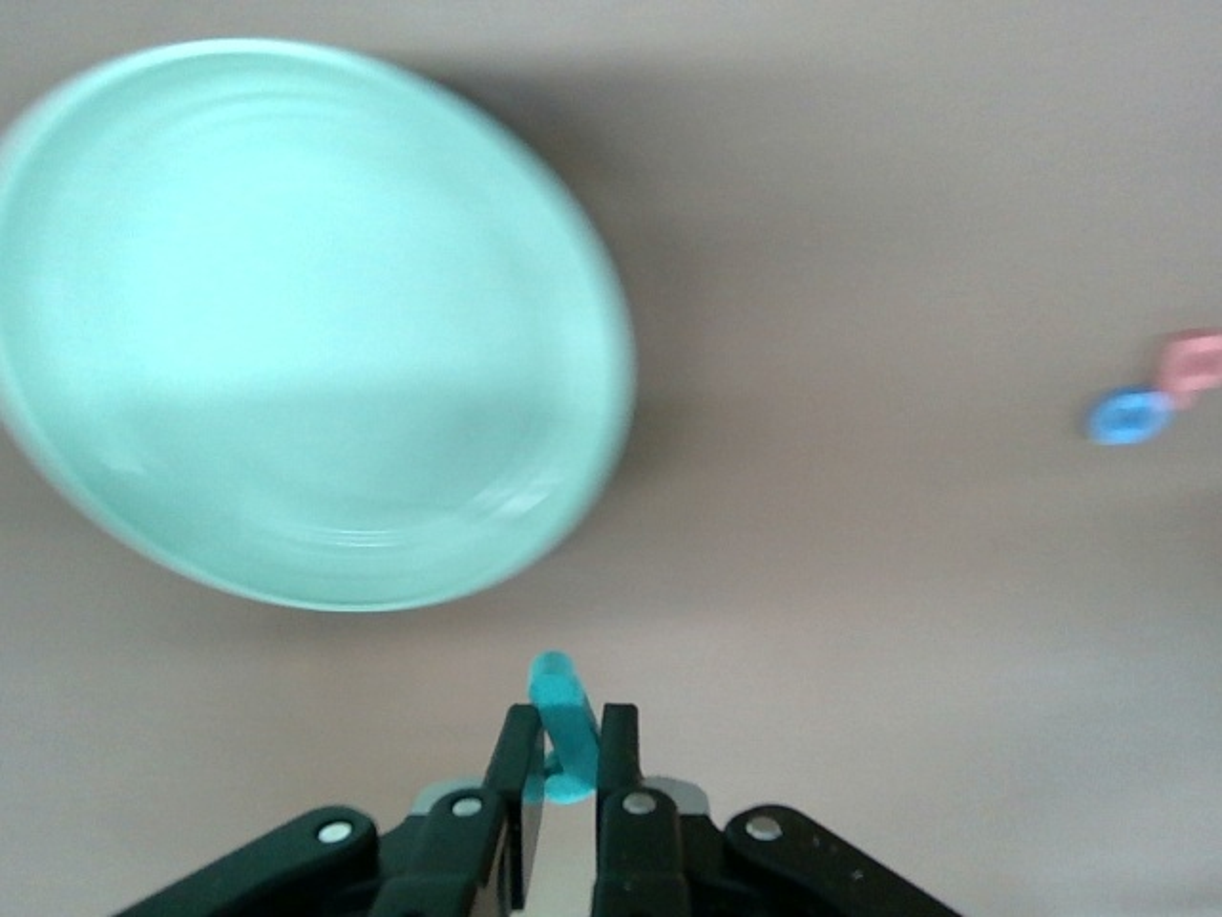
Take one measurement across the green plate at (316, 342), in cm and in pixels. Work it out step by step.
Actual span ≈ 19.9 cm
Edges: (316, 46), (316, 608)
Span in pixels = 608 − 46 = 562 px
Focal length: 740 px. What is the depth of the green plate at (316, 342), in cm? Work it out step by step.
Distance = focal length × actual span / span in pixels = 740 × 19.9 / 562 = 26.2 cm
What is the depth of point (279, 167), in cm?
23.0
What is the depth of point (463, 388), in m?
0.274
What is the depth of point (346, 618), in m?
0.334
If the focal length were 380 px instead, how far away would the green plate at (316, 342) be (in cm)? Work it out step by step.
Distance = focal length × actual span / span in pixels = 380 × 19.9 / 562 = 13.5 cm
